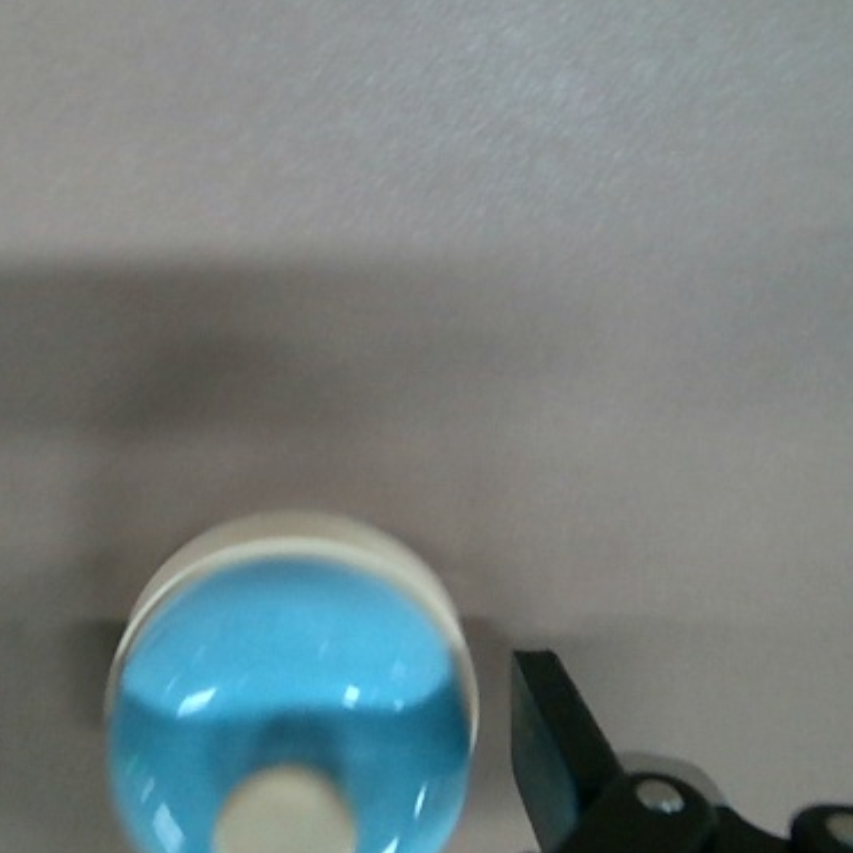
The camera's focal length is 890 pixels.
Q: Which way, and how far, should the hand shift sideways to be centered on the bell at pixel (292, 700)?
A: Right by 0.8 cm.
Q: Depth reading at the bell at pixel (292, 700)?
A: 12.7 cm.
